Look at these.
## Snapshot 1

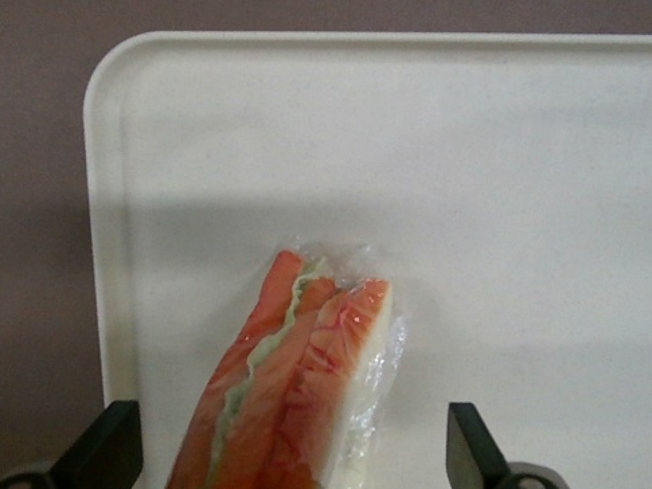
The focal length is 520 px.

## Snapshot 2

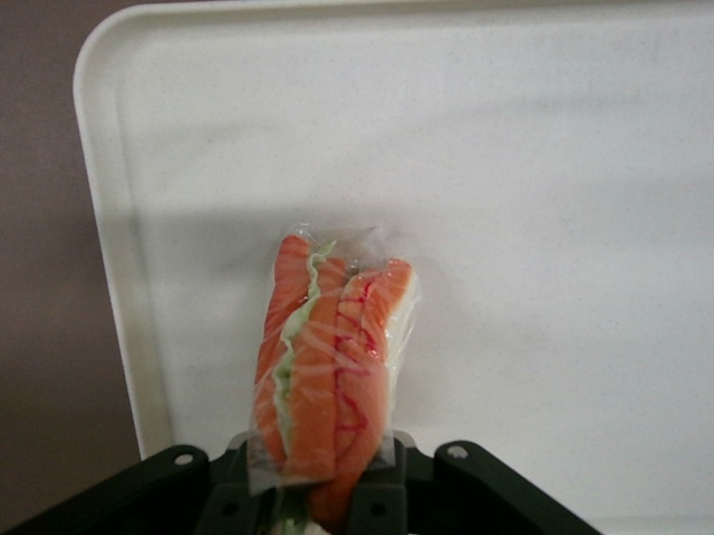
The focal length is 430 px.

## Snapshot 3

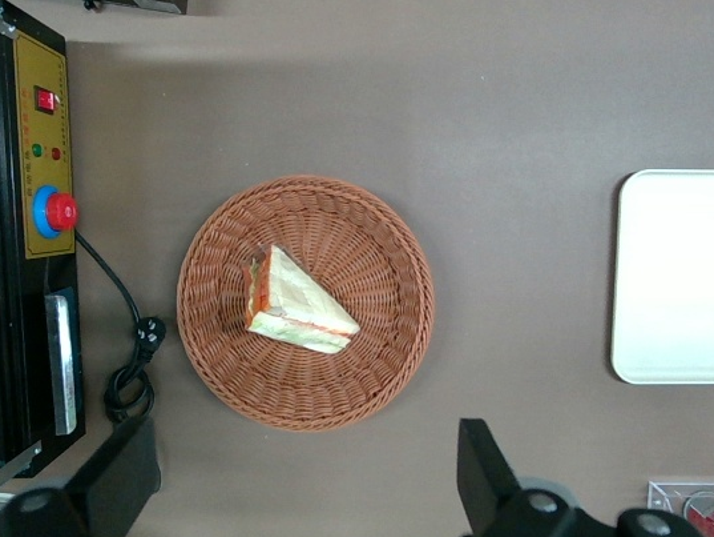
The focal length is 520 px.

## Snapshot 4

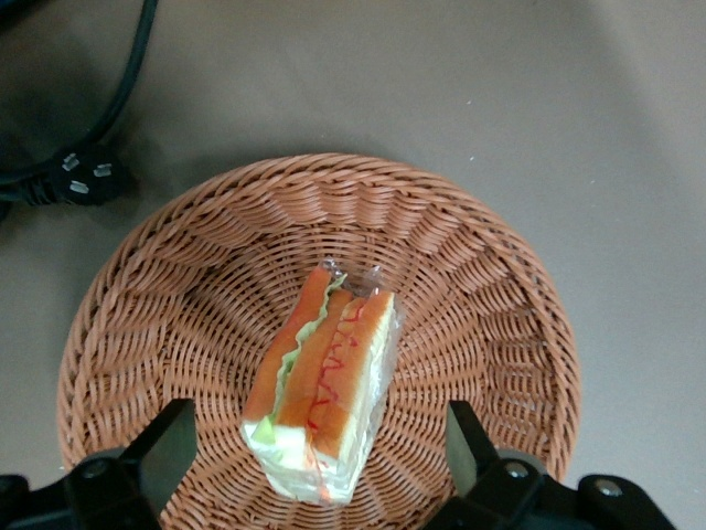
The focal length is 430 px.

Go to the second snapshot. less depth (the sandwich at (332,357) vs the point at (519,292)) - the sandwich at (332,357)
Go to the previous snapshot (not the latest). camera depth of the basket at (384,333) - 628 mm
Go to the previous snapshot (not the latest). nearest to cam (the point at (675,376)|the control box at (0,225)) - the control box at (0,225)
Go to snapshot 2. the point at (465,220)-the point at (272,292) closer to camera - the point at (272,292)
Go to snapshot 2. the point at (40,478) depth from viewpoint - 226 mm
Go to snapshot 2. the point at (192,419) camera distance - 214 mm
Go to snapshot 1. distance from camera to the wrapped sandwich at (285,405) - 162 mm
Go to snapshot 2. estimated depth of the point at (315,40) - 172 mm
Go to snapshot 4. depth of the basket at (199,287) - 264 mm
